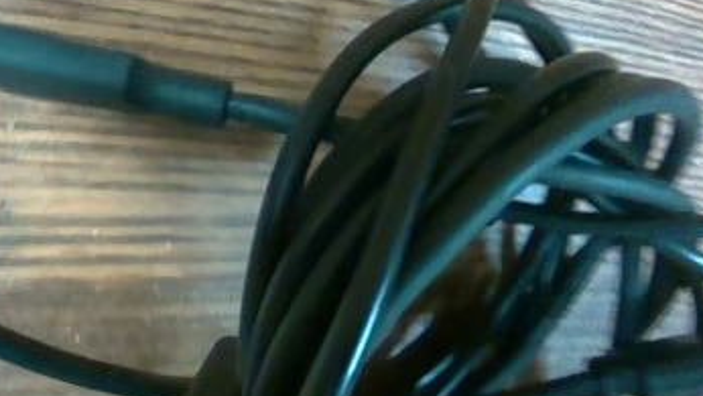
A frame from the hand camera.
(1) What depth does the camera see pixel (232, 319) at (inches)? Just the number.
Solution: 4.5
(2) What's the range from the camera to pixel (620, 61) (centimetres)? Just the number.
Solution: 15.6
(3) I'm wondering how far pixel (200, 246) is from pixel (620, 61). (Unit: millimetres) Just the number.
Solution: 106
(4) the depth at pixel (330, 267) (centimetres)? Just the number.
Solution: 8.1
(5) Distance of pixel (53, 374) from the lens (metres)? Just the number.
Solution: 0.100
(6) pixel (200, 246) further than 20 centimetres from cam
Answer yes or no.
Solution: No.
